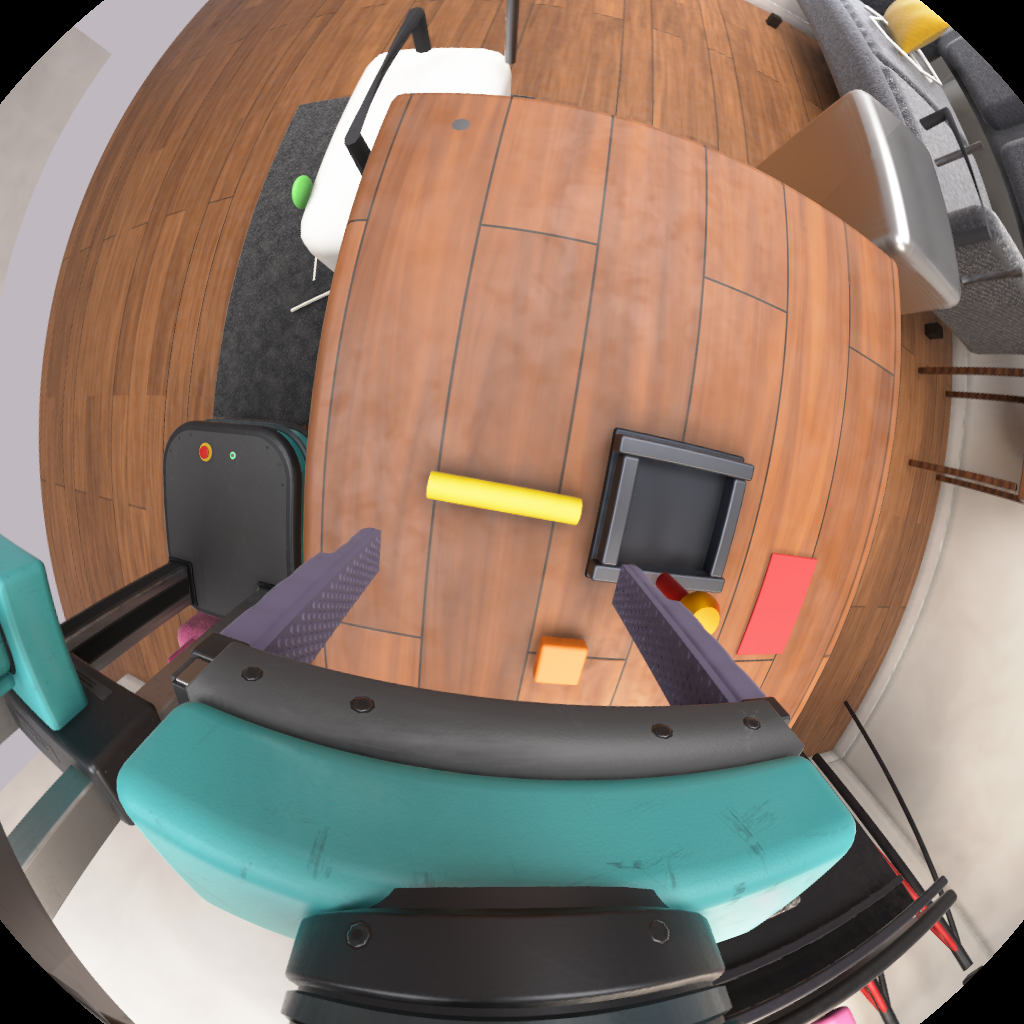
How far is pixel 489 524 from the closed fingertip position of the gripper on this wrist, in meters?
0.12

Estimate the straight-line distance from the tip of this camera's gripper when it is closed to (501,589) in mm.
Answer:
139

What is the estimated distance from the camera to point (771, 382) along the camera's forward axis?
0.30 meters

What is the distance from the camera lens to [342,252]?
0.27m

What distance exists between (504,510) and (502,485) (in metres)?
0.02

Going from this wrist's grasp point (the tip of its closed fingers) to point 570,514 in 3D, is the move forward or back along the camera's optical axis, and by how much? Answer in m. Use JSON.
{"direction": "forward", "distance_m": 0.098}

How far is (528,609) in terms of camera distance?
34.5 centimetres

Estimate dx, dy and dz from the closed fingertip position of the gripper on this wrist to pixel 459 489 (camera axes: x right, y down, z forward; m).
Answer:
(-0.033, -0.047, 0.091)

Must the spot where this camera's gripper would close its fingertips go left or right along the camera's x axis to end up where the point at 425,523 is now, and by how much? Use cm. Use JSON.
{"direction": "left", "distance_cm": 6.6}

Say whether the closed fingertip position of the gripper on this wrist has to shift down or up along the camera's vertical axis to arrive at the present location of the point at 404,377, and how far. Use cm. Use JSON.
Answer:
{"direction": "up", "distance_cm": 13.8}

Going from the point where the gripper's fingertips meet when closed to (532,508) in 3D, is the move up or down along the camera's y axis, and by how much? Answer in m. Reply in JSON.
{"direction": "up", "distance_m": 0.033}

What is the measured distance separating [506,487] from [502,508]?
1.6cm

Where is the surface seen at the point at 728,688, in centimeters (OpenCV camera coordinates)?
(6.6, 5.4, 9.9)

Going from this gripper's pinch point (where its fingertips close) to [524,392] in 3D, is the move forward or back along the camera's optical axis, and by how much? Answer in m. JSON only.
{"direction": "forward", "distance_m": 0.096}

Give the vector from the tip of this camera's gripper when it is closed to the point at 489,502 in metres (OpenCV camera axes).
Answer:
(-0.011, -0.037, 0.094)

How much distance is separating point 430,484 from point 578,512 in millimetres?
116

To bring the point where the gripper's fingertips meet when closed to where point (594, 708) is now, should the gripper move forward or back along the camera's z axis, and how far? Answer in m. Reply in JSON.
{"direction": "back", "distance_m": 0.133}

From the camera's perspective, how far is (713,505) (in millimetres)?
320

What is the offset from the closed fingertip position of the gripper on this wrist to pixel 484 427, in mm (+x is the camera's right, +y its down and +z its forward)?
(-15, -97, 102)

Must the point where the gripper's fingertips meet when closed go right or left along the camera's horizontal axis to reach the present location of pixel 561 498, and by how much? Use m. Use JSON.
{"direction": "right", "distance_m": 0.045}
